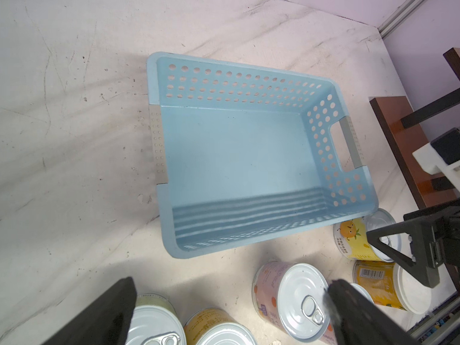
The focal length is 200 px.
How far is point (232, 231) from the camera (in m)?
0.283
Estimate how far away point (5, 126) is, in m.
0.223
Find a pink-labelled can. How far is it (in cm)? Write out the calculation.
Position in the image: (290, 285)
Opposite edges: (252, 298), (323, 304)
Size in the image = sqrt((323 - 252)^2 + (304 - 298)^2) = 71 px
True size ≈ 8.5 cm
Depth = focal length * true size / size in the image = 200 * 8.5 / 71 = 23.9 cm
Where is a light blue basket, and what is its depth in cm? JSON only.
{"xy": [260, 183], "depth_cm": 32.3}
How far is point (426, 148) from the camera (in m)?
0.234
